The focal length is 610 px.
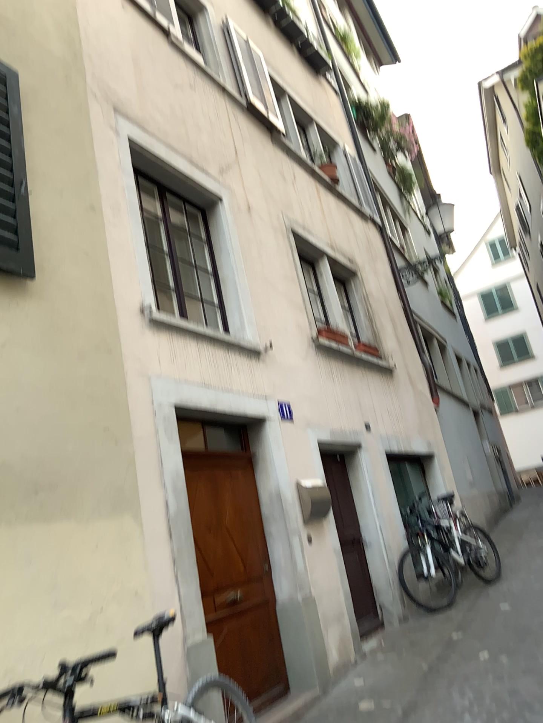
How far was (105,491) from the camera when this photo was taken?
3113 mm

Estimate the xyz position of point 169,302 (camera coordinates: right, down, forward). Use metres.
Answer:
(-0.75, -0.42, 4.43)

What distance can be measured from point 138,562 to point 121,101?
329 centimetres

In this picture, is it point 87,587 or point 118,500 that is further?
point 118,500

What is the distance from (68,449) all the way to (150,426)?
2.08 feet

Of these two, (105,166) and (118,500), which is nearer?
(118,500)

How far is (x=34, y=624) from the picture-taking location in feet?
8.28

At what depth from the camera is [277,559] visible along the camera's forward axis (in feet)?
14.8

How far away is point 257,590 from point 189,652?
1158 mm

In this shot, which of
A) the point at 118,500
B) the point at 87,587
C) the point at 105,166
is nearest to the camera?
the point at 87,587

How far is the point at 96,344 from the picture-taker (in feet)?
11.2

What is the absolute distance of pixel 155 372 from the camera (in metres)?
3.77

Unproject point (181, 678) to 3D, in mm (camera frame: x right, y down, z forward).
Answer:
(-476, 1656, 3145)

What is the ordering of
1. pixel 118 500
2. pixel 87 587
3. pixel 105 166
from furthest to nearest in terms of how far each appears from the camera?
pixel 105 166 > pixel 118 500 > pixel 87 587

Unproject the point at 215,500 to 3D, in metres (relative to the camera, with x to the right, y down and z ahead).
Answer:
(-0.40, 0.98, 4.22)

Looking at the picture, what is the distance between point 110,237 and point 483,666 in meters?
3.80

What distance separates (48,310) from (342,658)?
11.3 feet

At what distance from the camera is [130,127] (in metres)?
4.53

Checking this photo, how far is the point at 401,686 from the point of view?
13.5 ft

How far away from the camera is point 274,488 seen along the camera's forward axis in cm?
463

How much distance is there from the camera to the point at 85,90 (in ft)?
13.1

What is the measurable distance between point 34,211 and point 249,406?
6.78ft
